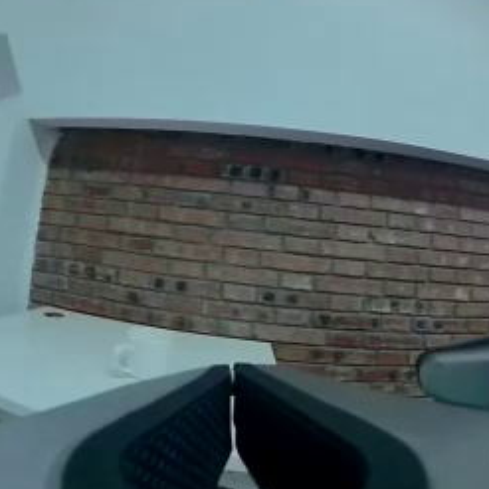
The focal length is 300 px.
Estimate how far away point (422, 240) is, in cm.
91.7
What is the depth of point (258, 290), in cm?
93.8
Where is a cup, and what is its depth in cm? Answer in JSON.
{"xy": [145, 353], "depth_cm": 54.6}
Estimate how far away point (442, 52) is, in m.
0.815
